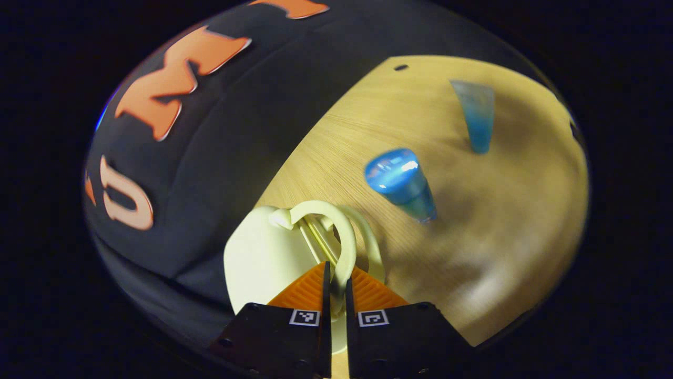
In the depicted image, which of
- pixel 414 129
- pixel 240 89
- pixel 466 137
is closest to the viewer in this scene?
pixel 466 137

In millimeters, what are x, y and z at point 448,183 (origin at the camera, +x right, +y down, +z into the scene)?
(145, -14, 181)

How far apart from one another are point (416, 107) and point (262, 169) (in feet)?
1.658

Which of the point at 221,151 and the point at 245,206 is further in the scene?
the point at 245,206

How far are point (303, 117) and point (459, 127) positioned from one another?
0.478 meters

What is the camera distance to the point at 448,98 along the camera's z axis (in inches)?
8.04

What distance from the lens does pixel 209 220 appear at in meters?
0.493

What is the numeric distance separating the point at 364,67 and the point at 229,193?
72.5 cm

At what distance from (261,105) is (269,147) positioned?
0.566ft

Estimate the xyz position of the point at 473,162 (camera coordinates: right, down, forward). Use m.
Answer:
(0.179, -0.044, 0.161)

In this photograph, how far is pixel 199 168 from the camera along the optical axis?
409mm

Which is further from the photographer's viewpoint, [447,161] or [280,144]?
[280,144]

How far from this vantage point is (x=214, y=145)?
1.375ft

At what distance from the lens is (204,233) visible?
1.638ft

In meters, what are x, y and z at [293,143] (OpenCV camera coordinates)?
(-0.150, -0.197, 0.552)

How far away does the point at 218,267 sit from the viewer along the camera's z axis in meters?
0.573

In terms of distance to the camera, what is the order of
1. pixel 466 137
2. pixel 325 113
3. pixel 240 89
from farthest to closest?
pixel 325 113
pixel 240 89
pixel 466 137

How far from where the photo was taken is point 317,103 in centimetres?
50.6

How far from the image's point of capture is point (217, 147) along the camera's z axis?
0.427 m

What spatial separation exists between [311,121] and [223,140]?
1.023 feet

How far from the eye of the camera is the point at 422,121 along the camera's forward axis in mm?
239

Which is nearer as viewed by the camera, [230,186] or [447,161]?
[447,161]

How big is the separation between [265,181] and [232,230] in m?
0.287
